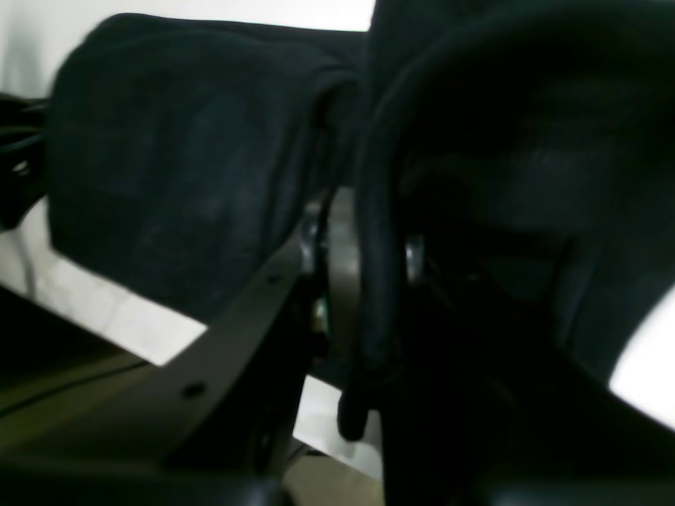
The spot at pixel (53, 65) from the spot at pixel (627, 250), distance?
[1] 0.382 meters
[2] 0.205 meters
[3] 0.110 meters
1
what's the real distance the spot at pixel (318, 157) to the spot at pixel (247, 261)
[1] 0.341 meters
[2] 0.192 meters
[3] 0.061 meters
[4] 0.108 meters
3
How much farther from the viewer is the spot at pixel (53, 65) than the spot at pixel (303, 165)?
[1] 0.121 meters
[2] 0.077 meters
1
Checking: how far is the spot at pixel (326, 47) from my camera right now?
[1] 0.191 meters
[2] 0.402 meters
1
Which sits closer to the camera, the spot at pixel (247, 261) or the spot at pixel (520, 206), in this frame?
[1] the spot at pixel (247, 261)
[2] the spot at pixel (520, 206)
2
